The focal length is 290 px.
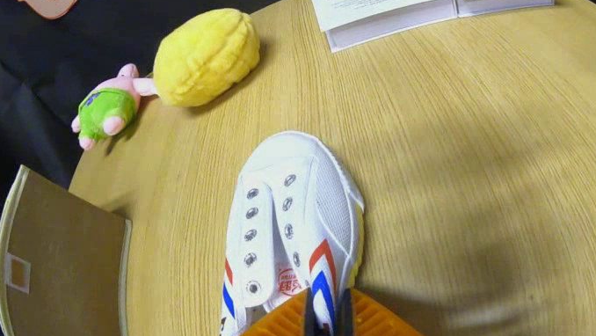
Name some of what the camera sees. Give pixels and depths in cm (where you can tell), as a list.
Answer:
- brown flat panel [63,282]
- wooden table [534,182]: 13.8 cm
- white canvas shoe [294,216]: 16.2 cm
- yellow plush toy [206,58]: 29.9 cm

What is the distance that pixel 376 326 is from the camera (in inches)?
3.88

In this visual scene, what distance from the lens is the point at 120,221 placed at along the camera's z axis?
316mm

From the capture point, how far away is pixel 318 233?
0.148m

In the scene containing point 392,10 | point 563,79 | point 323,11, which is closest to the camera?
point 563,79

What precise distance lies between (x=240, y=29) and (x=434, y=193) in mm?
298

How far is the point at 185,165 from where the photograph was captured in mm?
328

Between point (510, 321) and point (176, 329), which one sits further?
point (176, 329)

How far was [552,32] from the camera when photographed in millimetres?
175

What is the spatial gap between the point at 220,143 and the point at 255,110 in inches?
2.27

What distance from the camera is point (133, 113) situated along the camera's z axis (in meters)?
0.501

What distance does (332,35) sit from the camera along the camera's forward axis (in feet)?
0.935

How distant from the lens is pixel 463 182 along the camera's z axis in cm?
16.5

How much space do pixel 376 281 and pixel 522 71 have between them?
0.228m

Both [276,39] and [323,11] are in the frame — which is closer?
[323,11]

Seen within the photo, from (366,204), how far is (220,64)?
9.72 inches

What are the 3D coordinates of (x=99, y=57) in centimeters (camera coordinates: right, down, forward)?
(-65.2, -40.5, 70.1)

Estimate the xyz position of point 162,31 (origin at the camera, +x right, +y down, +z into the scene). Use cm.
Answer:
(-38.6, -42.9, 65.0)
